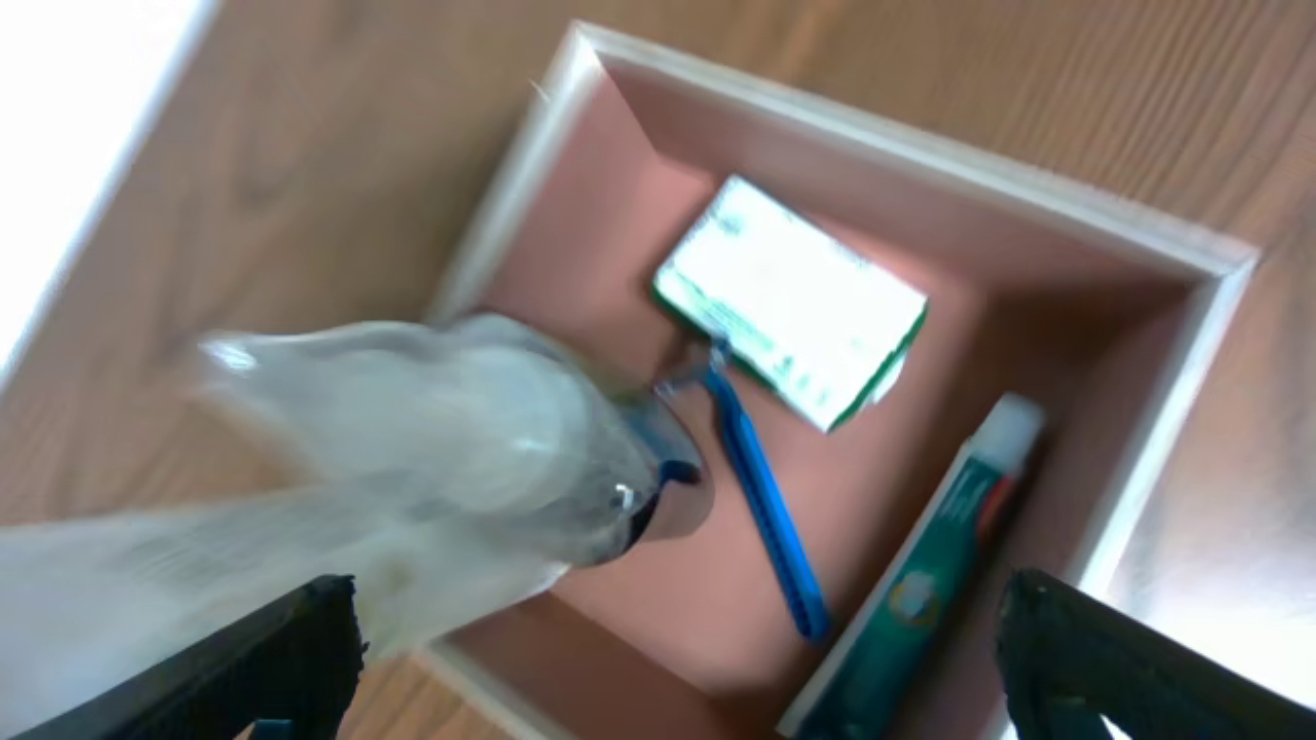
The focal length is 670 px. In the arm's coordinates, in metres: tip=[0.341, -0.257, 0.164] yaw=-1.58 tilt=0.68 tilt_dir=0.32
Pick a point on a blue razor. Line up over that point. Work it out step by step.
Blue razor: pixel (761, 494)
Spot straight below the gripper: (771, 537)
Error right in the image ≈ -0.003 m
Error up in the image ≈ 0.016 m
Image right, in the arm's axes = (cos(yaw), sin(yaw)) = (cos(-1.58), sin(-1.58)) = (-0.009, -1.000)
Image up, in the arm's axes = (-sin(yaw), cos(yaw)) = (1.000, -0.009)
Move = error right · image right + error up · image up = -0.003 · (-0.009, -1.000) + 0.016 · (1.000, -0.009) = (0.016, 0.003) m
New position = tip + move = (0.341, -0.257) + (0.016, 0.003) = (0.357, -0.254) m
Length of the move = √(0.016² + 0.003²) = 0.016 m
Lined up before moving (within 0.02 m)? 0.016 < 0.02, so yes
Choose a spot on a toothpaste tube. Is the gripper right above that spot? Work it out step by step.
Toothpaste tube: pixel (936, 586)
Spot straight below the gripper: (771, 537)
Error right in the image ≈ 0.056 m
Error up in the image ≈ -0.014 m
Image right, in the arm's axes = (cos(yaw), sin(yaw)) = (cos(-1.58), sin(-1.58)) = (-0.009, -1.000)
Image up, in the arm's axes = (-sin(yaw), cos(yaw)) = (1.000, -0.009)
Move = error right · image right + error up · image up = 0.056 · (-0.009, -1.000) + (-0.014) · (1.000, -0.009) = (-0.015, -0.056) m
New position = tip + move = (0.341, -0.257) + (-0.015, -0.056) = (0.326, -0.313) m
Length of the move = √((-0.015)² + (-0.056)²) = 0.058 m
Lined up (within 0.02 m)? 0.058 ≥ 0.02, so no
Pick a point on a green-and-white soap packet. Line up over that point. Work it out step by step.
Green-and-white soap packet: pixel (792, 303)
Spot straight below the gripper: (771, 537)
Error right in the image ≈ 0.011 m
Error up in the image ≈ 0.084 m
Image right, in the arm's axes = (cos(yaw), sin(yaw)) = (cos(-1.58), sin(-1.58)) = (-0.009, -1.000)
Image up, in the arm's axes = (-sin(yaw), cos(yaw)) = (1.000, -0.009)
Move = error right · image right + error up · image up = 0.011 · (-0.009, -1.000) + 0.084 · (1.000, -0.009) = (0.084, -0.012) m
New position = tip + move = (0.341, -0.257) + (0.084, -0.012) = (0.425, -0.269) m
Length of the move = √(0.084² + (-0.012)²) = 0.085 m
Lined up before moving (within 0.02 m)? 0.085 ≥ 0.02, so no
